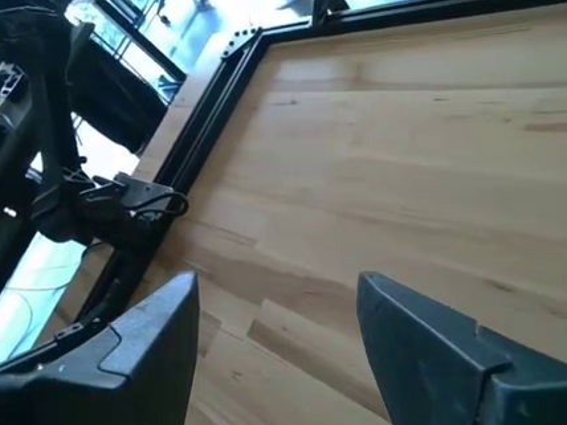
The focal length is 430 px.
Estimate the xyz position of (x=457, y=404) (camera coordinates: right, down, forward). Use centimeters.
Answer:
(2.7, 3.0, 6.8)

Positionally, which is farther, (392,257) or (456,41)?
(456,41)

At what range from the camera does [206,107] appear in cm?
67.8

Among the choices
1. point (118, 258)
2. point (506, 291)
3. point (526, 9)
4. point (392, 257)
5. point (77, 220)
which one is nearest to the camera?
point (506, 291)

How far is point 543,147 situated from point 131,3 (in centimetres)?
358.0

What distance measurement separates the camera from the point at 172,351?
2.90 inches

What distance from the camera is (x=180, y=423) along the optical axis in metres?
0.083

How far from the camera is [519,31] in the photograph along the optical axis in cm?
43.5

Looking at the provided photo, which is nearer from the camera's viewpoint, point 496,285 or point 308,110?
point 496,285

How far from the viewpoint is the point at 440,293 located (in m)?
0.361

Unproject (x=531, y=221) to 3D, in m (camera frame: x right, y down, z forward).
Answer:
(0.190, 0.007, 0.348)

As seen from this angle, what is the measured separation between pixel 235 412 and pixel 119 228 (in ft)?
0.966

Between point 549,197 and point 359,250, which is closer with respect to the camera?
point 549,197

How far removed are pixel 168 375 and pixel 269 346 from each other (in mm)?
370

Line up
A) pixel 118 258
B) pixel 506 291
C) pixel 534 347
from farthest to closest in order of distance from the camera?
1. pixel 118 258
2. pixel 506 291
3. pixel 534 347

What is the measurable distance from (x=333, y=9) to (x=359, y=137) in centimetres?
23.3

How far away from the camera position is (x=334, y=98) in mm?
541

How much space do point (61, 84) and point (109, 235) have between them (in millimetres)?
217

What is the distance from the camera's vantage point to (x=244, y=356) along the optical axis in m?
0.438

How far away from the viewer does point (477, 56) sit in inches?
17.73

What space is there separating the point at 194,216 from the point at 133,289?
135 mm

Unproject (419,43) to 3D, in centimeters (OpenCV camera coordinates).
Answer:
(15.3, -19.3, 50.4)

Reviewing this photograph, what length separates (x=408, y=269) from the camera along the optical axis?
38.5 cm
